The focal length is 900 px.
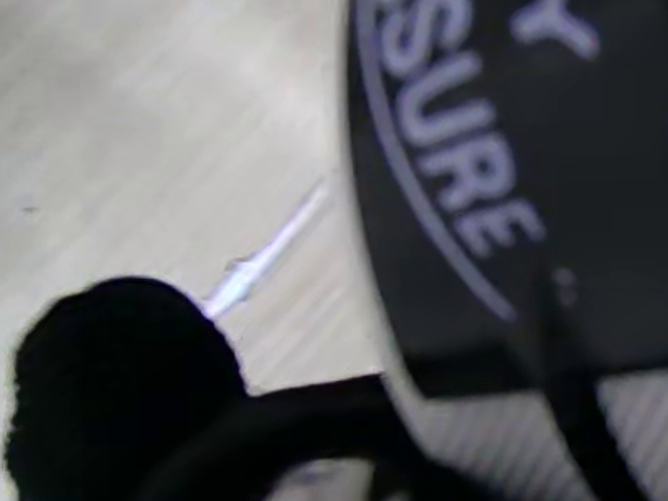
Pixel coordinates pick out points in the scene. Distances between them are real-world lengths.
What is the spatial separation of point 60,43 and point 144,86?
0.016 metres

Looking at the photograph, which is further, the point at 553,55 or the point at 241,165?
the point at 241,165

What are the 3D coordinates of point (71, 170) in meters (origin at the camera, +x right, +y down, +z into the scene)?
(-0.036, -0.011, 0.155)

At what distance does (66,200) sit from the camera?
0.156 meters

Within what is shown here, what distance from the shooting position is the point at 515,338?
66 mm

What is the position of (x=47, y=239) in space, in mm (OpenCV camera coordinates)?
(-40, -1, 157)

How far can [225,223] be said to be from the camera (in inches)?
7.20

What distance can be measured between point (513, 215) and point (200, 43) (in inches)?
4.29

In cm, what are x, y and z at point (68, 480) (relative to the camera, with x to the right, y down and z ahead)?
(-2.4, 2.2, 9.5)

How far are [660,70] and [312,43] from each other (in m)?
0.132

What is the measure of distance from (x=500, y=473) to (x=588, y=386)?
0.014m

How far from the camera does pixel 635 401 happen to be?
0.198 ft

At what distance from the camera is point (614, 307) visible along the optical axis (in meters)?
0.059

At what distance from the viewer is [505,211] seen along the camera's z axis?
63 mm

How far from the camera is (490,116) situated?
0.205 ft

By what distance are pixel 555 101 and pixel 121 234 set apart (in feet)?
0.387

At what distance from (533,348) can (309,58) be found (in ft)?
0.409

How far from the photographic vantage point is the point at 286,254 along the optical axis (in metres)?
0.199

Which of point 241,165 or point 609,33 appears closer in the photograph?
point 609,33

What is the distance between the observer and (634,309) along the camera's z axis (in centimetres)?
5.8
